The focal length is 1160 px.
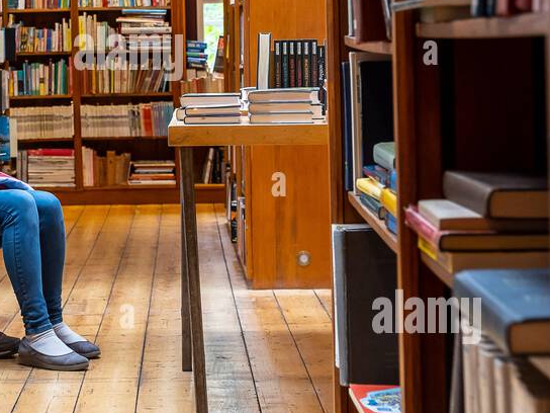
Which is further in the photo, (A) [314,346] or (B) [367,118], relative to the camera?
(A) [314,346]

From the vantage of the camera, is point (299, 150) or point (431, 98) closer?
point (431, 98)

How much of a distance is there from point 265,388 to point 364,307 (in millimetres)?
1428

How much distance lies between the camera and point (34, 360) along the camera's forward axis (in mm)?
3937

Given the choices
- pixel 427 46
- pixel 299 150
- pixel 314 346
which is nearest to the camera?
pixel 427 46

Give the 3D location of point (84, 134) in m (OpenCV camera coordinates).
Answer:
(-1.37, -0.52, 8.26)

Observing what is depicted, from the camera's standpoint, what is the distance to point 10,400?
11.6 ft

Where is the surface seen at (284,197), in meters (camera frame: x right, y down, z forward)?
(0.04, -0.04, 5.27)

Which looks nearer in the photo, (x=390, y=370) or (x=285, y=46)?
(x=390, y=370)

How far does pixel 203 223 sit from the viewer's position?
7.52 meters

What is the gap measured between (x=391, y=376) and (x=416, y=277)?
2.15ft

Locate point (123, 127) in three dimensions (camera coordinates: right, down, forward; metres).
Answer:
(-1.08, -0.57, 8.28)

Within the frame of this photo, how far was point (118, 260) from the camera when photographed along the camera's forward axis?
599 centimetres

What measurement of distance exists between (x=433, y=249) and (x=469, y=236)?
0.37ft

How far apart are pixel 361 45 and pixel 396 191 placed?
0.39m

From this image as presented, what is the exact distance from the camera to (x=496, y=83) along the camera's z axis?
1811mm

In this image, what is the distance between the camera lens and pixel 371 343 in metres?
2.39

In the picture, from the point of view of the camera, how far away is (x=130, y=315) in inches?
186

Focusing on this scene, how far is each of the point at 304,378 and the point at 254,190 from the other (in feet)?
5.18

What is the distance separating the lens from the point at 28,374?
3871mm

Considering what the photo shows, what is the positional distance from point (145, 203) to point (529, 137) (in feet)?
21.7

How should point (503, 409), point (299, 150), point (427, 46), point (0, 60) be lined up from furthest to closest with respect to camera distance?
point (0, 60)
point (299, 150)
point (427, 46)
point (503, 409)

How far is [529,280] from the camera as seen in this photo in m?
1.39
